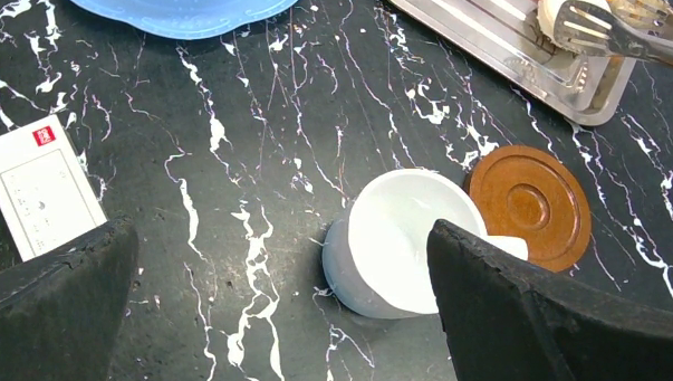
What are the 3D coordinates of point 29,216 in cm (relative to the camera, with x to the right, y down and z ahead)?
(-19.5, 1.7, 28.8)

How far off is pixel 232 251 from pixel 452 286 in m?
0.243

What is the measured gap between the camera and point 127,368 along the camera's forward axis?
1.014 ft

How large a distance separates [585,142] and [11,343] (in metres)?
0.482

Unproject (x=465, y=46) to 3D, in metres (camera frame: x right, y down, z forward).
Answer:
(0.117, -0.132, 0.449)

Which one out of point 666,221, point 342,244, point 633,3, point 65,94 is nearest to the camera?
point 342,244

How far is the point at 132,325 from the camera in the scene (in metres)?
0.317

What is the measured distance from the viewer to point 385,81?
42.9 centimetres

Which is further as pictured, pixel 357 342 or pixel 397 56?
pixel 397 56

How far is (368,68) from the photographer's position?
42.9cm

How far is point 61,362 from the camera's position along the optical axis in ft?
0.310

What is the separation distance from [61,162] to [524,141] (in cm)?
37.7

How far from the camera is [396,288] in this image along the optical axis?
11.24 inches

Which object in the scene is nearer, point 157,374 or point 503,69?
point 157,374

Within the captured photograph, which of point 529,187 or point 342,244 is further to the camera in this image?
point 529,187

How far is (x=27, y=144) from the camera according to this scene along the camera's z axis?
0.987 feet

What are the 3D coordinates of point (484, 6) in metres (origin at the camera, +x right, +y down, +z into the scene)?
(0.146, -0.183, 0.485)

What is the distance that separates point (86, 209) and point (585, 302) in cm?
29.2

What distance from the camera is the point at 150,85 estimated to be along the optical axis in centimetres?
37.2

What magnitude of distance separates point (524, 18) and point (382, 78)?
176 mm

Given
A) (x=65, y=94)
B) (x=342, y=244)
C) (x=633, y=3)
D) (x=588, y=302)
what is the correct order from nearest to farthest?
(x=588, y=302) < (x=342, y=244) < (x=65, y=94) < (x=633, y=3)

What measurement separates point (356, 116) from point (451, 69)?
109mm

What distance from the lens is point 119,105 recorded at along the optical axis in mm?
361
